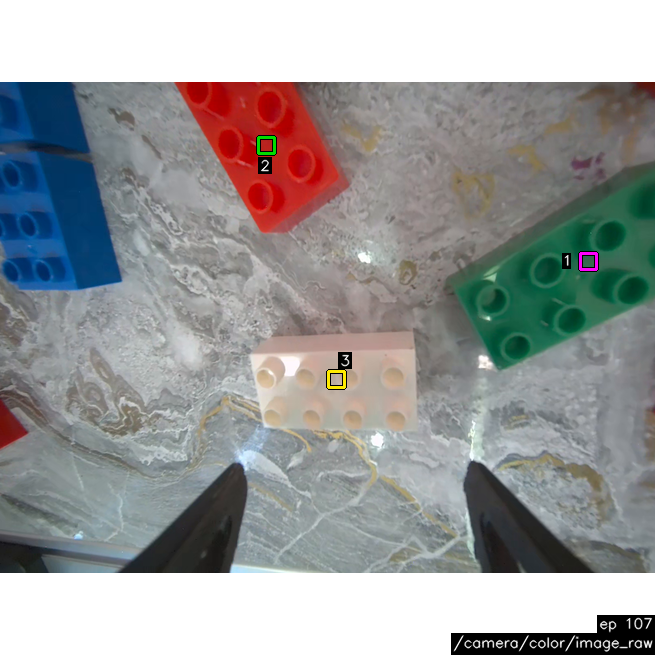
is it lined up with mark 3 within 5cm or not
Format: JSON {"result": true}
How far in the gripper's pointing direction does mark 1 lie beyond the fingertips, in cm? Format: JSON {"result_cm": 1.7}
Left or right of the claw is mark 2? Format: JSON {"result": "left"}
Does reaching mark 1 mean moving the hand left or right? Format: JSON {"result": "right"}
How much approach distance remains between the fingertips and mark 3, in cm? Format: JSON {"result_cm": 2.1}
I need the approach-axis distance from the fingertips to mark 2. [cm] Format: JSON {"result_cm": 3.7}
